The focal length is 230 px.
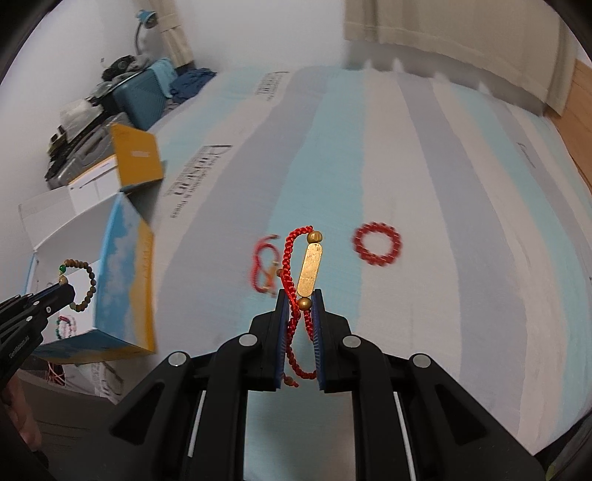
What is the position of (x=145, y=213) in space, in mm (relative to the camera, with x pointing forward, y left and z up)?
(414, 343, 61)

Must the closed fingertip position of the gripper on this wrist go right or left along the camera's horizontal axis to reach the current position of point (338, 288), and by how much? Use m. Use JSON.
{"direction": "right", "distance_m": 0.047}

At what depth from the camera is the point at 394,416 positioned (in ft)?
0.133

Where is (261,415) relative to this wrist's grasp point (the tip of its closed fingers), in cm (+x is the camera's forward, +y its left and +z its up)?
(7.7, 4.8, -16.8)

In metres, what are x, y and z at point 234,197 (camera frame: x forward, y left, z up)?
(0.410, 0.126, 0.081)

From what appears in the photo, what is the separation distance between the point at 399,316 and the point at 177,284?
32.0 cm

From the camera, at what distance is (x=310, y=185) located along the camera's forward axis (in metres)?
0.413

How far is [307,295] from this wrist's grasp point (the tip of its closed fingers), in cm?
2.2

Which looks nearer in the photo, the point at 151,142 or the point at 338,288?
the point at 338,288

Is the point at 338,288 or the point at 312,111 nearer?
the point at 338,288

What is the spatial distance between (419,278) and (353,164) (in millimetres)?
270

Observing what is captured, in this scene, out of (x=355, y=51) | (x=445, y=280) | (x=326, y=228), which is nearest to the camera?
(x=445, y=280)

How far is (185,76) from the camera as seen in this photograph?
2.724 feet

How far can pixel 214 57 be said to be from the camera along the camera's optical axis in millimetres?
863

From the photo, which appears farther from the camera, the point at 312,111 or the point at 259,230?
the point at 312,111

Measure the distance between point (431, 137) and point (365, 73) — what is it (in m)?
0.523

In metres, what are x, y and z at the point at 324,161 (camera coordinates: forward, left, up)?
(0.458, -0.047, 0.168)

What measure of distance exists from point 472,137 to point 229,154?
719 millimetres

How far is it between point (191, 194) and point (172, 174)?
0.135 m

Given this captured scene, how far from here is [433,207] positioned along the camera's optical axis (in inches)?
14.19

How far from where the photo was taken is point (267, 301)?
28.8 centimetres

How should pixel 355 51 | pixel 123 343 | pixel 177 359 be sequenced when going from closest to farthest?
pixel 177 359
pixel 123 343
pixel 355 51

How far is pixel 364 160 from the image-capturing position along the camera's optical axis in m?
0.453

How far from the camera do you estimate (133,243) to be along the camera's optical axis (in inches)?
11.40

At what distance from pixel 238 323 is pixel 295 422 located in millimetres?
146

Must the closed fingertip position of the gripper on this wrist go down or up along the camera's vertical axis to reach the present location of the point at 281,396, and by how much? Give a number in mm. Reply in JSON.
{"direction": "down", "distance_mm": 144}

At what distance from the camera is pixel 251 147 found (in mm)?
516
